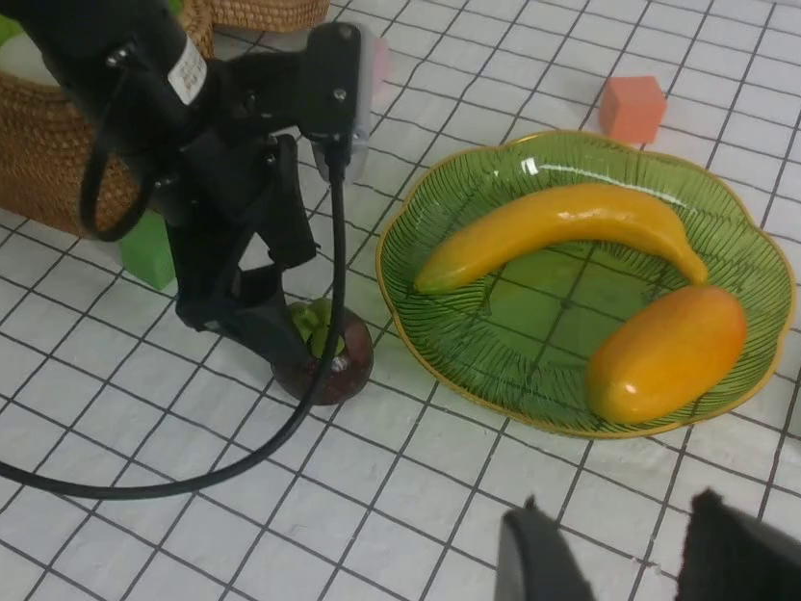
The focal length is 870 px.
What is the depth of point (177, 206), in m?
0.410
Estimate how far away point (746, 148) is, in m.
0.672
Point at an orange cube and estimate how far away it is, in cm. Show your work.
Position in the image: (634, 104)
Edge pixels: (602, 101), (663, 114)
Span in the image = √((663 − 602)² + (114 − 101)²) = 62 px
Physical span ≈ 4.6 cm
Distance = focal length × physical span ÷ span in the image = 870 × 4.6 ÷ 62 = 64.5 cm
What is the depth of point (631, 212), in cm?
57.5
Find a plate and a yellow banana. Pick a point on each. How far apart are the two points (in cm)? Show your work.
Plate: pixel (506, 335), depth ≈ 57.8 cm
Yellow banana: pixel (588, 210), depth ≈ 57.6 cm
Offset in the image plane ≈ 9.8 cm
Depth offset = 57.8 − 57.6 = 0.2 cm
Total distance = √(offset in the image plane² + depth offset²) = √(9.8² + 0.2²) = 9.8 cm
